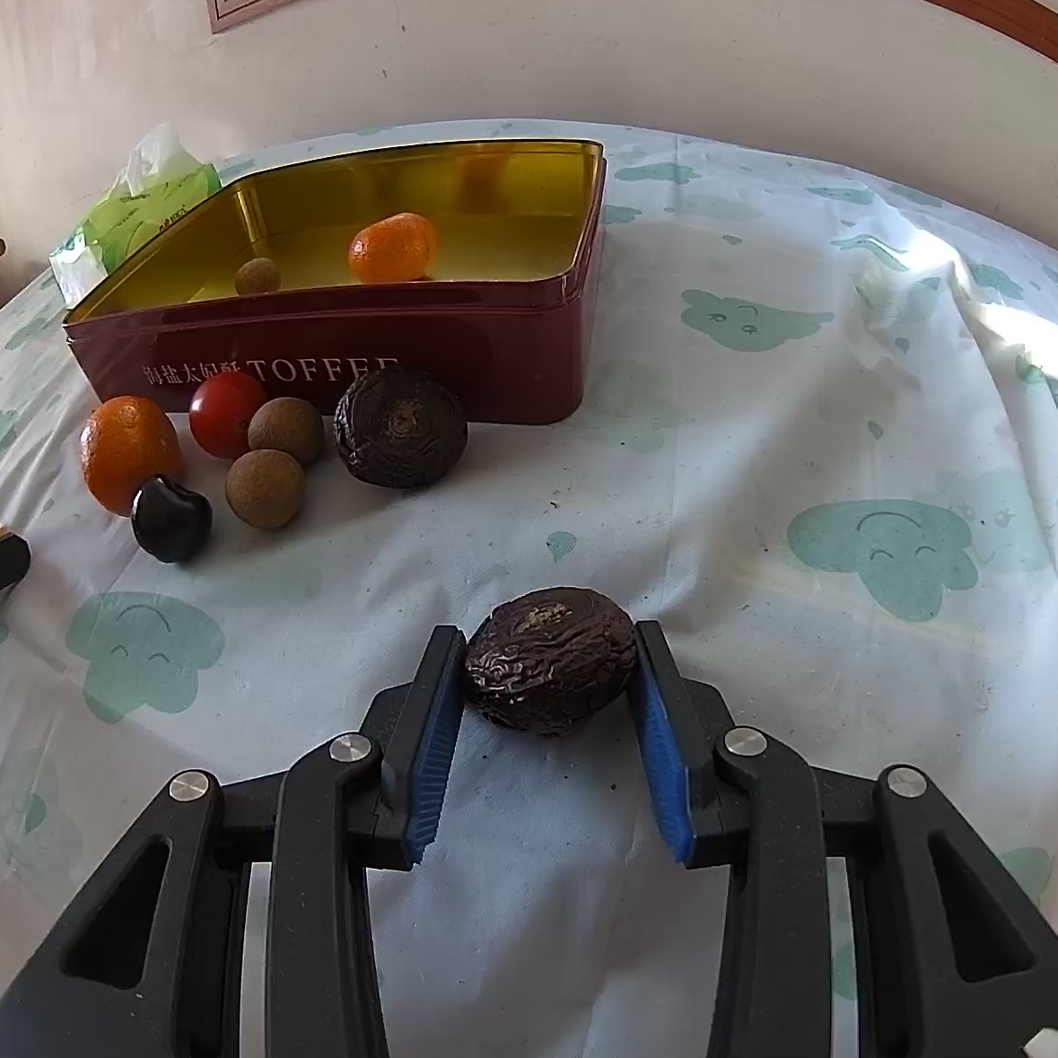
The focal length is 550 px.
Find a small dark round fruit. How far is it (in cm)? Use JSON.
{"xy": [551, 654], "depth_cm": 10.3}
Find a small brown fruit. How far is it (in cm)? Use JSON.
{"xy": [267, 480], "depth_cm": 14.4}
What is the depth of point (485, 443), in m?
0.172
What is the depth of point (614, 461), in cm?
16.5
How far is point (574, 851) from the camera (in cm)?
9.6
